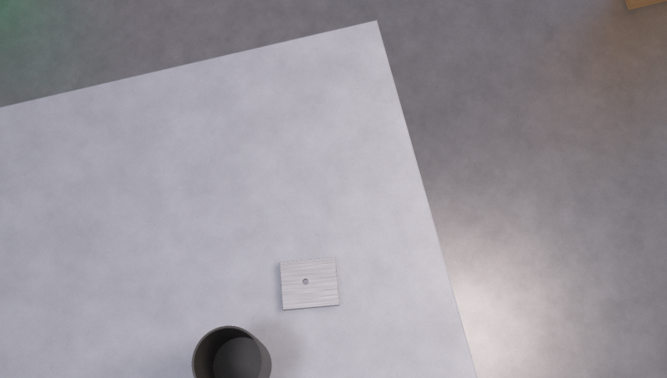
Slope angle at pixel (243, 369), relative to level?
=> Approximately 0°
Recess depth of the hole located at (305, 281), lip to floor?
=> Approximately 7 mm
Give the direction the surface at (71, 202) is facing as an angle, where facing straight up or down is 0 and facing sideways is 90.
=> Approximately 0°
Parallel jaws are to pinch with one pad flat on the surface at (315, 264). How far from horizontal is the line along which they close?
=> Approximately 90°
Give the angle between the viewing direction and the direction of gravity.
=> Approximately 15°
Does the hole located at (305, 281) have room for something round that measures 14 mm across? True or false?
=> False
